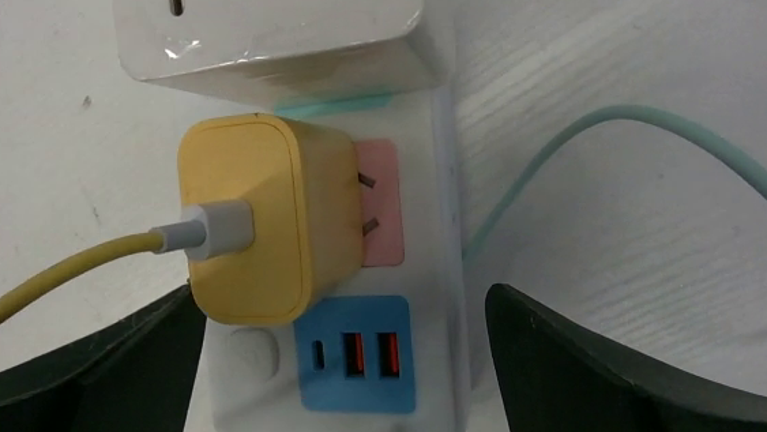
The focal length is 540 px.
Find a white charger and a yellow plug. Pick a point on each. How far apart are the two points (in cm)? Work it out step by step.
White charger: at (274, 3), depth ≈ 8.6 cm
Yellow plug: at (292, 169), depth ≈ 10.1 cm
Offset in the image plane ≈ 2.5 cm
Depth offset = 10.1 - 8.6 = 1.5 cm
Straight-line distance = √(offset in the image plane² + depth offset²) = √(2.5² + 1.5²) = 2.9 cm
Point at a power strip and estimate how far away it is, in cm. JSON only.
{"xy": [368, 375], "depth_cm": 14.8}
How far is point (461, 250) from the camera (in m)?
0.163
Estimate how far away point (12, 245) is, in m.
0.218
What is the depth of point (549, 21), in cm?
15.4
